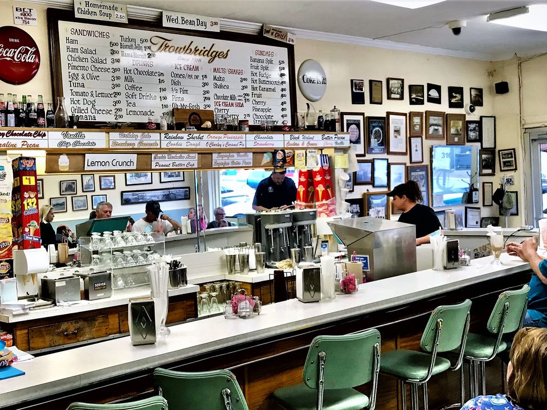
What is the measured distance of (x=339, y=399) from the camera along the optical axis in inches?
123

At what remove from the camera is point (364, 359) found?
303 cm

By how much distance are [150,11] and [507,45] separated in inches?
201

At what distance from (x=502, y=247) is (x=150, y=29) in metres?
3.69

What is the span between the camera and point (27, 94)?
522 cm

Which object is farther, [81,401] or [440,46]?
[440,46]

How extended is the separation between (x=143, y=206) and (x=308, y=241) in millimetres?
1828

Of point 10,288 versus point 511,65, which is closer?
point 10,288

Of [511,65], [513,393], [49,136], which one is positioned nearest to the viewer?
[513,393]

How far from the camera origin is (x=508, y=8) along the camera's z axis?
259 inches

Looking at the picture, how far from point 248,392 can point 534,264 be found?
219 centimetres

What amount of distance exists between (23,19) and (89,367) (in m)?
3.70

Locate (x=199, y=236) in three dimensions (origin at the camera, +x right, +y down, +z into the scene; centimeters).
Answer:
(-74, 31, 624)

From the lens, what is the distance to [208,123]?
6.19 metres

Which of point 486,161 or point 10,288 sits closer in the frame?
point 10,288

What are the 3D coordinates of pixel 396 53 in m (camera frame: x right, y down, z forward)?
(1.59, -1.97, 8.20)

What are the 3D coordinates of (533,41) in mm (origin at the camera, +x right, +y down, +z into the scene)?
(3426, -2152, 8385)

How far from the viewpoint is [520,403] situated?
221cm

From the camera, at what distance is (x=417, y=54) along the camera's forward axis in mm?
8472

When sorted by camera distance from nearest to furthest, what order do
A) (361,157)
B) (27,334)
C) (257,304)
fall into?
1. (257,304)
2. (27,334)
3. (361,157)

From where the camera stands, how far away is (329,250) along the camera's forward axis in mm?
7317

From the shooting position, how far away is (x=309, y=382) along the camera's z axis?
114 inches

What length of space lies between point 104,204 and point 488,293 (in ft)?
11.1
